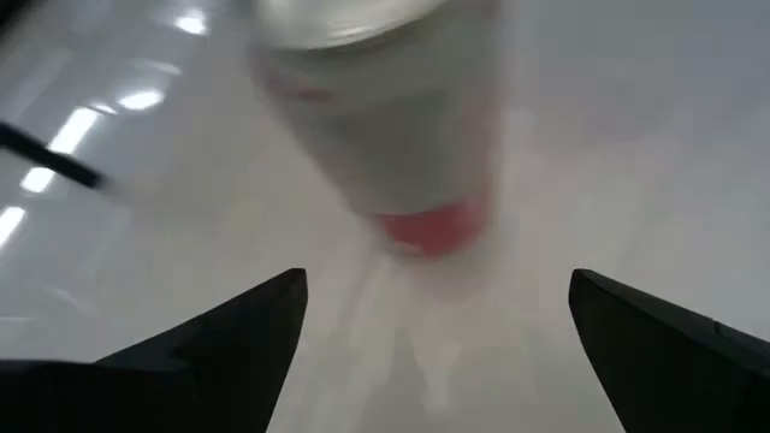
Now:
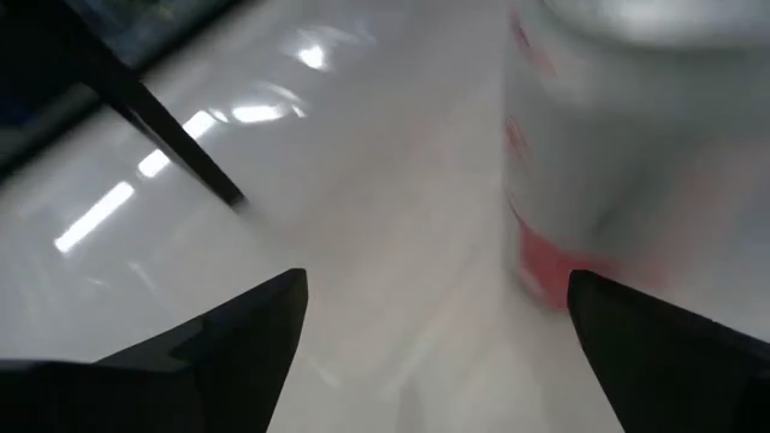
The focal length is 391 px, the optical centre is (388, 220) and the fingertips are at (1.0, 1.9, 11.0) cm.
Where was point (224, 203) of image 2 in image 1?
[87, 188]
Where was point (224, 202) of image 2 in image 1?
[87, 187]
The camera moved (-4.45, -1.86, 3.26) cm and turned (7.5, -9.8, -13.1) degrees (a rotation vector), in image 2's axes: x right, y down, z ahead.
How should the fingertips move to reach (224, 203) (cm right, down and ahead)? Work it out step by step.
Same point in image 1: (87, 188)
Lens distortion: too large to triangulate
Estimated depth ≈ 24.8 cm
Right of the camera = (x - centre x) * depth / focal length = (224 - 388) * 24.8 / 391 = -10.4 cm
Down from the camera = (y - centre y) * depth / focal length = (203 - 220) * 24.8 / 391 = -1.1 cm
Offset = (right, down, depth) - fingertips = (-10.4, -1.1, 24.8) - (1.0, 1.9, 11.0) = (-11.4, -3.0, 13.8) cm
Between the fingers? no
